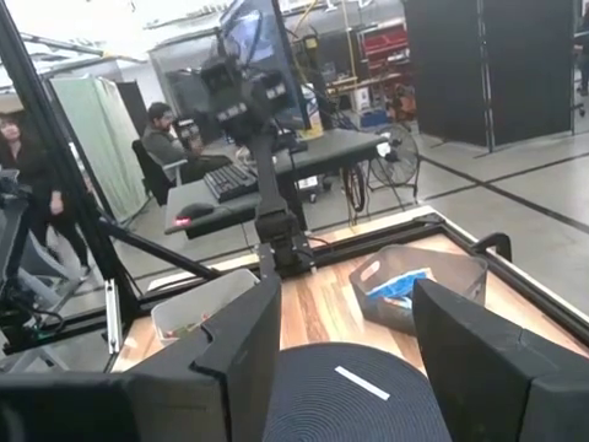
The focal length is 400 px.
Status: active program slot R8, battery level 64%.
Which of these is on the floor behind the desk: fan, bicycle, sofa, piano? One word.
Fan
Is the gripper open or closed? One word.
Open
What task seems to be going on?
The gripper seems to be handling small items between the bins and the round dark mat.
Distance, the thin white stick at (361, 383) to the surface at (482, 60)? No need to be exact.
Best guess: 4.2 m.
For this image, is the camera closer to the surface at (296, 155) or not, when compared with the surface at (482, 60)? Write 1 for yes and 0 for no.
1
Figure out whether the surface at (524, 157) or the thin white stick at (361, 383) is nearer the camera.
The thin white stick at (361, 383) is nearer the lens.
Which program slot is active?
The active program slot is R8.
